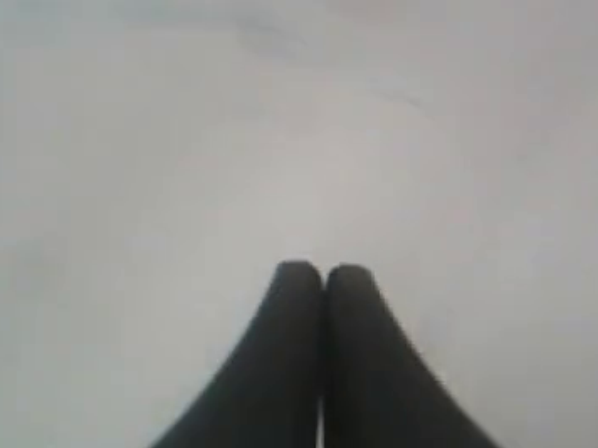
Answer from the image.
What's the camera's distance to the spot at pixel x=518, y=395?

304 mm

What's the range from the camera to the spot at pixel x=36, y=195?

168 mm

Is the spot at pixel x=400, y=86 more in the foreground than the spot at pixel x=583, y=131?

yes

Would you say the spot at pixel x=118, y=0 is behind the spot at pixel x=459, y=354, depth-wise, from the camera's view?

no

Say how far the spot at pixel x=518, y=395 is from the spot at pixel x=400, y=86.

139 mm

What's the range from the camera to the spot at pixel x=471, y=118?

244 mm

how far the spot at pixel x=118, y=0 from the spot at pixel x=583, y=131

179 mm

